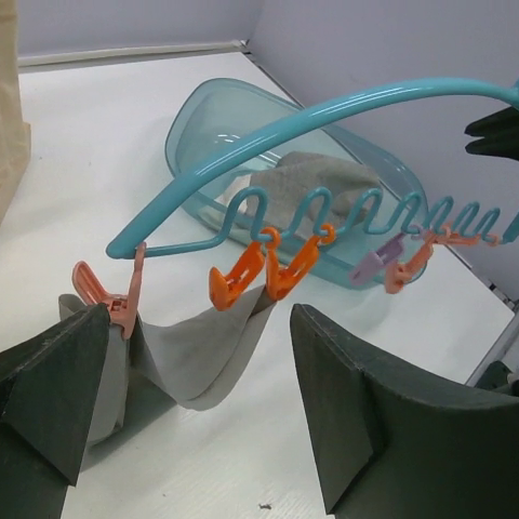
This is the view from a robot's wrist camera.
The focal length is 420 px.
**By how much, and which way, is the grey underwear at (x=191, y=362) off to the side of the gripper, in mm? Roughly is fine.**
left: 10 mm

**Depth reading at the grey underwear at (x=191, y=362)?
A) 544 mm
B) 285 mm**
B)

